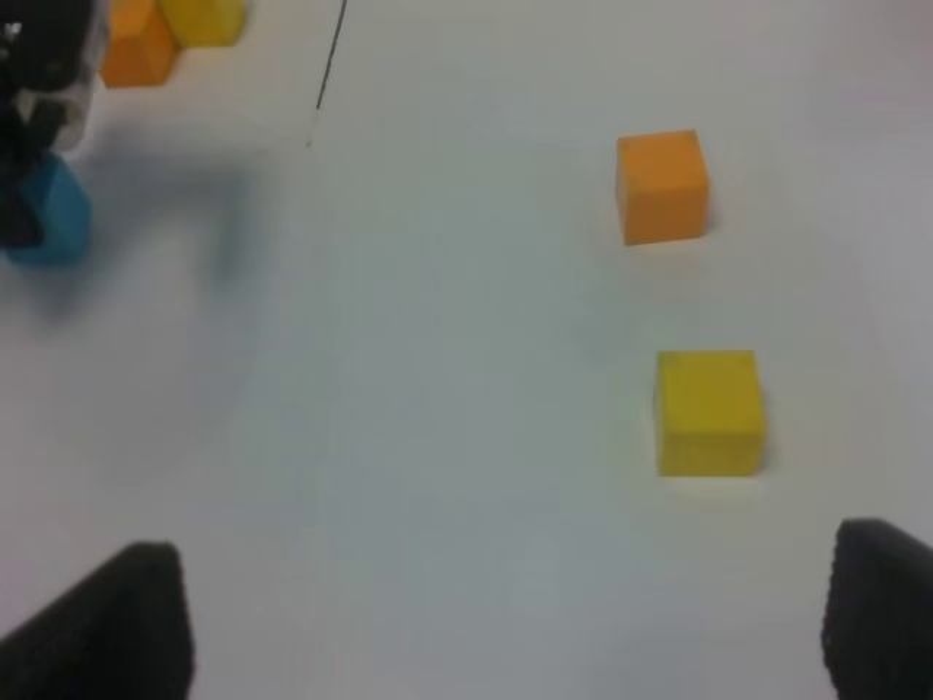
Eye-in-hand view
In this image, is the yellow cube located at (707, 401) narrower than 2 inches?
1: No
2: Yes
2

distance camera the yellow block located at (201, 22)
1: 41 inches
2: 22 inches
2

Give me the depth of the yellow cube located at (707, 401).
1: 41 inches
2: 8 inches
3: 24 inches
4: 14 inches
4

